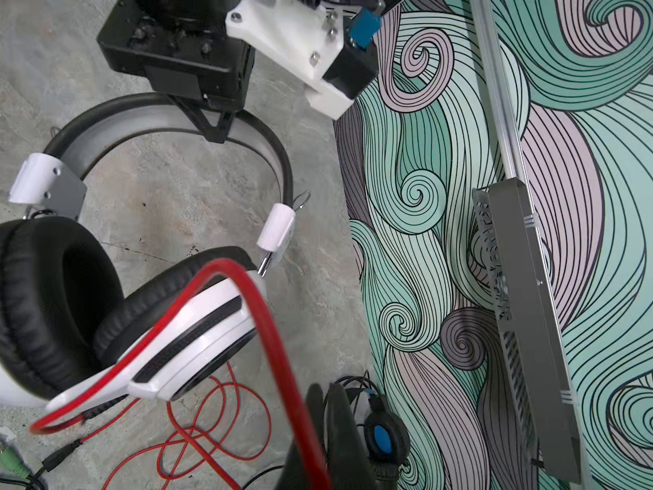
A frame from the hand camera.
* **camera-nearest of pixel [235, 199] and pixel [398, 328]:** Pixel [235, 199].
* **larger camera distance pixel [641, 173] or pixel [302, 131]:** Pixel [302, 131].
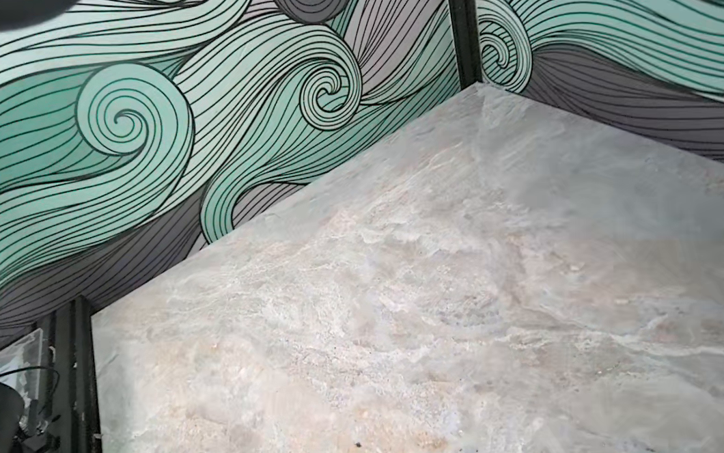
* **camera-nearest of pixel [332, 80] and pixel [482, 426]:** Pixel [482, 426].
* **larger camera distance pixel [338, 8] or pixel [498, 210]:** Pixel [338, 8].
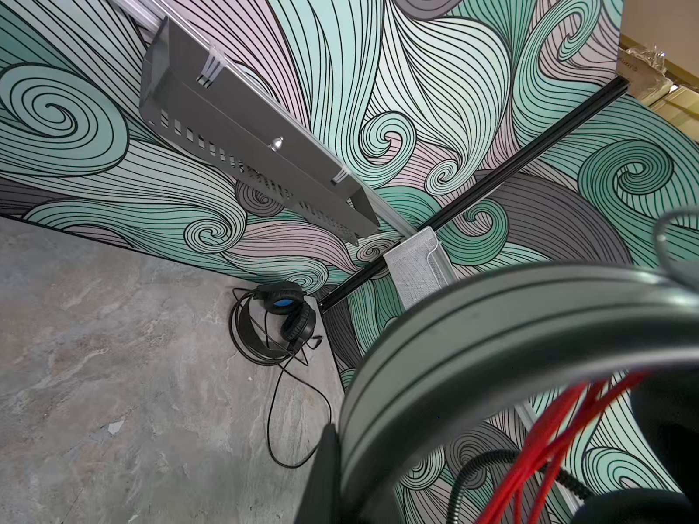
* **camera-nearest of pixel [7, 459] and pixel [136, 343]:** Pixel [7, 459].
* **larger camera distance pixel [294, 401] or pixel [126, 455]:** Pixel [294, 401].
